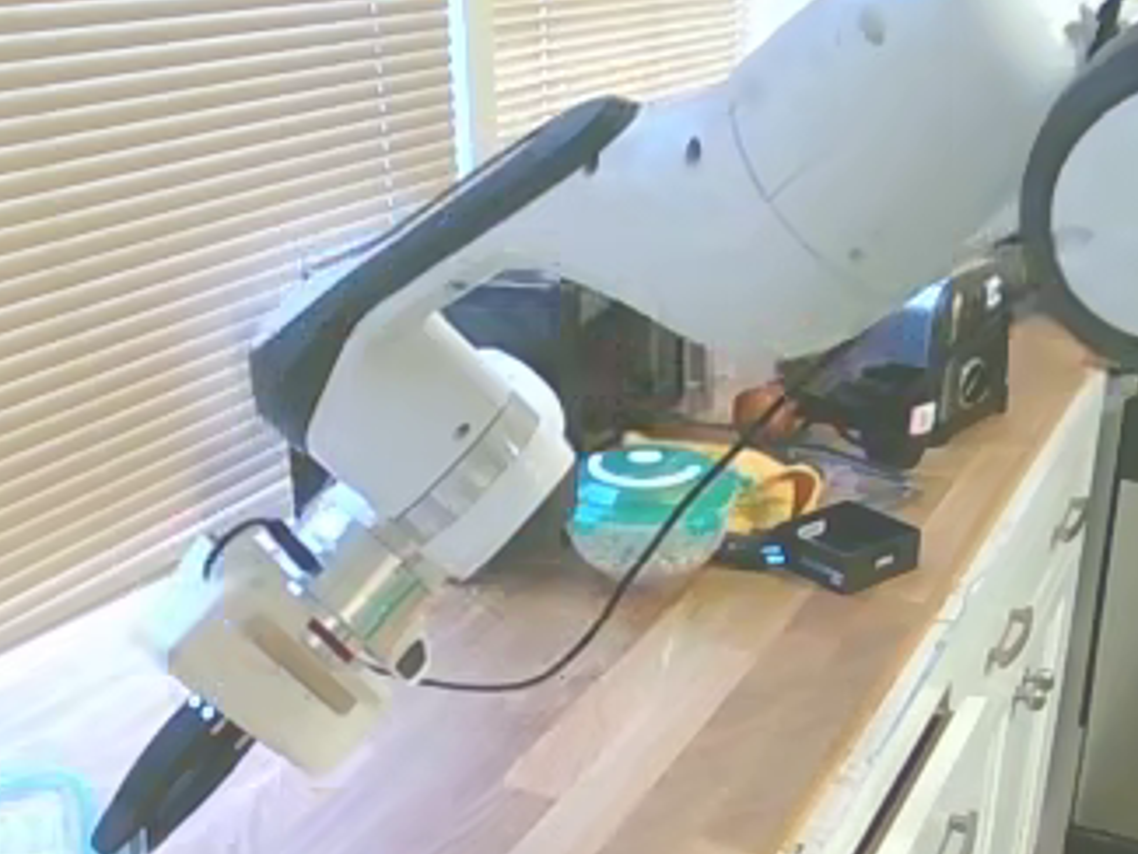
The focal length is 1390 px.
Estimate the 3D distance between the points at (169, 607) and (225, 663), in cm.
4.5
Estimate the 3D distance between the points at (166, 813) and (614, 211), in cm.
42.4
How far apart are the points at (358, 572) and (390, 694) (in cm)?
11.5
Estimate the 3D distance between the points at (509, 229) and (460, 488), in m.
0.143
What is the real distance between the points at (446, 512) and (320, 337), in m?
0.103
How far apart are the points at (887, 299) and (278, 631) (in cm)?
37.4
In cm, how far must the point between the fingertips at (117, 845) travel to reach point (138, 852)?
1.3
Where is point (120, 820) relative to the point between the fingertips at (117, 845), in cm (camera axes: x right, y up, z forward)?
0.4, 1.5, -0.8
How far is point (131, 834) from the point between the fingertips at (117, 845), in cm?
2.0
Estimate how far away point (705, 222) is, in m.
0.518
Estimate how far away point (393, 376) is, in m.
0.660
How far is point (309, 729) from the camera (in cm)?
81.6
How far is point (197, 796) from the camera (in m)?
0.783
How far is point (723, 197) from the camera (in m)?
0.511
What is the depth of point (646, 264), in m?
0.542
